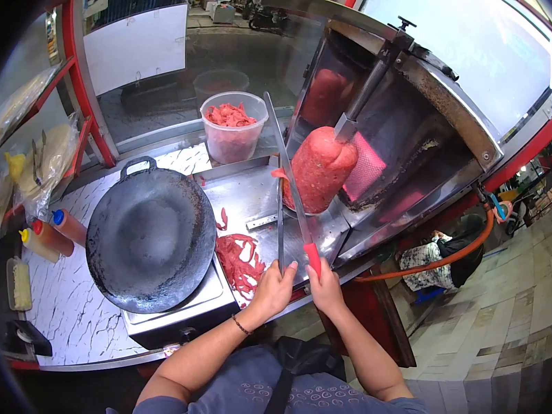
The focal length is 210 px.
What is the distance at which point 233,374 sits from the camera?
30.5cm

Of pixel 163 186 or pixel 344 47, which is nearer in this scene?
pixel 344 47

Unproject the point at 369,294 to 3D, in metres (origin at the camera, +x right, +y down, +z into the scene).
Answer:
(0.341, 0.322, 0.679)

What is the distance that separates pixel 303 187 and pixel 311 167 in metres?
0.056

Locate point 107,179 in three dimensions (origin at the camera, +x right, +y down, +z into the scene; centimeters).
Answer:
(-62.6, -10.8, 59.8)

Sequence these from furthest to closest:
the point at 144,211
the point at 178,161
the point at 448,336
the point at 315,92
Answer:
the point at 448,336, the point at 178,161, the point at 315,92, the point at 144,211

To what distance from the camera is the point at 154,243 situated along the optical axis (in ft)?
1.330

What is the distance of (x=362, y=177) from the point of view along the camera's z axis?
0.486m

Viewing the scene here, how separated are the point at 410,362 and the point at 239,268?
0.703 meters

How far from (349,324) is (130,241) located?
0.509 m

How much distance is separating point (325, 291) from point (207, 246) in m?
0.263

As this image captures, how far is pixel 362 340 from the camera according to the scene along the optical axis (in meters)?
0.344

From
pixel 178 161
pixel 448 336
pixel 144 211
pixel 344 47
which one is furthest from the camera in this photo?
pixel 448 336

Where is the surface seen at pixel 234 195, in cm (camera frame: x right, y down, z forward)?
(-12.5, -3.3, 62.7)

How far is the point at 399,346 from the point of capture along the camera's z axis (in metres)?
0.543

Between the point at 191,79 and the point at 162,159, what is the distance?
459mm

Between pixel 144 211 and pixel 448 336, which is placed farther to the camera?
pixel 448 336

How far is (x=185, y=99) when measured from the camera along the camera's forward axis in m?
0.839

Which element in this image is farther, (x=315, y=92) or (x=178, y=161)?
(x=178, y=161)

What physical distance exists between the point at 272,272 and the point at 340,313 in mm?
171

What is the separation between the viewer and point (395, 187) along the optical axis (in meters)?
0.416

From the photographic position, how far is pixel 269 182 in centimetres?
68.3

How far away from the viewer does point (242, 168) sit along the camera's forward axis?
680mm
